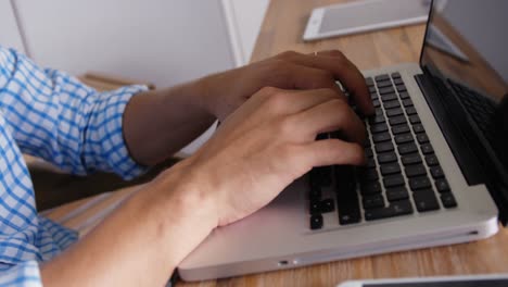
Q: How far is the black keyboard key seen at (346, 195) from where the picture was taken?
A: roughly 89.6 cm
